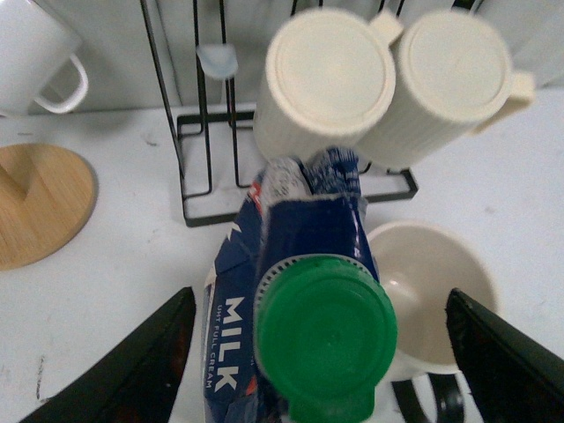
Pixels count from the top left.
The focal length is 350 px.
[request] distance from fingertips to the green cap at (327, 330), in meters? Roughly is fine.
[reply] 0.03m.
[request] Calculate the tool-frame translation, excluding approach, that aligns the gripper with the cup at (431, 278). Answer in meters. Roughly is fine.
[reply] 0.10m to the right and 0.10m down.
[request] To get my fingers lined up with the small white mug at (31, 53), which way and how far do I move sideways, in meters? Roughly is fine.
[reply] 0.16m to the left.
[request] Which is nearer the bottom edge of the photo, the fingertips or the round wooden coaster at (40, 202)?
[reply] The fingertips.
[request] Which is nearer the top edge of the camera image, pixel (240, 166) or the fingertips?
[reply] Pixel (240, 166).
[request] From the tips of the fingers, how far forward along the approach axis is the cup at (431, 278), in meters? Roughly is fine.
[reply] 0.13m.
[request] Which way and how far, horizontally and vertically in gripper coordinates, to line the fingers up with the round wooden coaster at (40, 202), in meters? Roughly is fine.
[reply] 0.21m to the left and 0.07m down.
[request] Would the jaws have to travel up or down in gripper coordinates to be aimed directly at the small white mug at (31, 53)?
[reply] Up.
